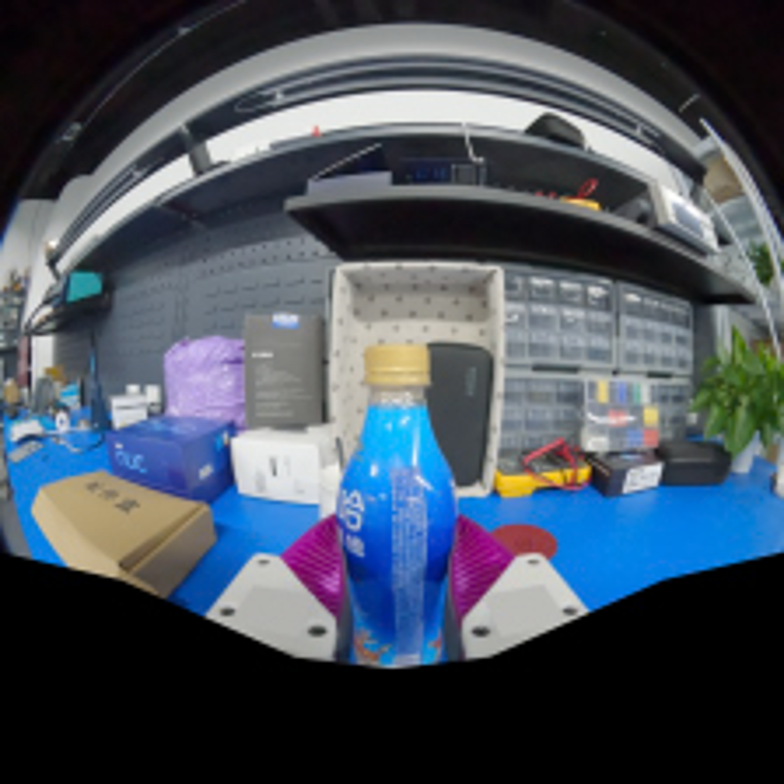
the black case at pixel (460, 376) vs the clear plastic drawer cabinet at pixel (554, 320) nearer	the black case
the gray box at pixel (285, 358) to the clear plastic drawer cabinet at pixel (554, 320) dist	48.5cm
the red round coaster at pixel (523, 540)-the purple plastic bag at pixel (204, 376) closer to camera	the red round coaster
